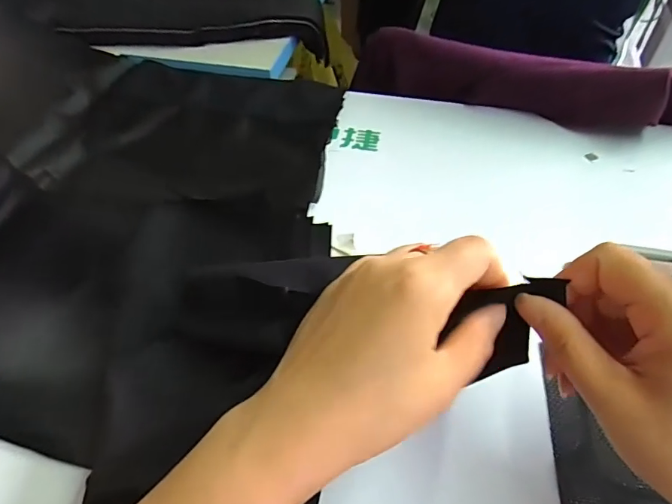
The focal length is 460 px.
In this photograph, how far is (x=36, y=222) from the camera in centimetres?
41.8

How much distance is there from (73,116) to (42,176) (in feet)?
0.33

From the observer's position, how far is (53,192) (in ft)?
1.45

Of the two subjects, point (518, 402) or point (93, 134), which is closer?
point (518, 402)

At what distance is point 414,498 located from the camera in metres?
0.28

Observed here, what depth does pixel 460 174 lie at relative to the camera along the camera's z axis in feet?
1.55

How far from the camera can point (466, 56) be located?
51.4 centimetres

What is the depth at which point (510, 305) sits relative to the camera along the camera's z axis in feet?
0.70

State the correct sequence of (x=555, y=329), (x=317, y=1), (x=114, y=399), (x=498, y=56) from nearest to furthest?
(x=555, y=329)
(x=114, y=399)
(x=498, y=56)
(x=317, y=1)

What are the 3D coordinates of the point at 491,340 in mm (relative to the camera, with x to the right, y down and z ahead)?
(70, 40, 202)

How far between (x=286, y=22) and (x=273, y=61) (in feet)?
0.23

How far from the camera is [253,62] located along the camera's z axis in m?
0.61

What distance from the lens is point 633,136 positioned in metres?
0.51

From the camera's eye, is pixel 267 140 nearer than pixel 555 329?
No

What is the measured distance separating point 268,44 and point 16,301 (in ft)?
1.46

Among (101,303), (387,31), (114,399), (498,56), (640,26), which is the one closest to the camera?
(114,399)

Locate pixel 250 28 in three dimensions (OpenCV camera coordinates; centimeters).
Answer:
(-11.2, -29.8, 62.2)

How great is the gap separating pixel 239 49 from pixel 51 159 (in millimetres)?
281

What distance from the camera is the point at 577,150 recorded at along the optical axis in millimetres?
491

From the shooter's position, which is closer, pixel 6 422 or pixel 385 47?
pixel 6 422

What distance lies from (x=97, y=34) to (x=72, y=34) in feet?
0.10

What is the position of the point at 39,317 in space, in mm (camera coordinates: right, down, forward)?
(-219, 48, 355)

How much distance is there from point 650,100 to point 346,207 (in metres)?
0.36
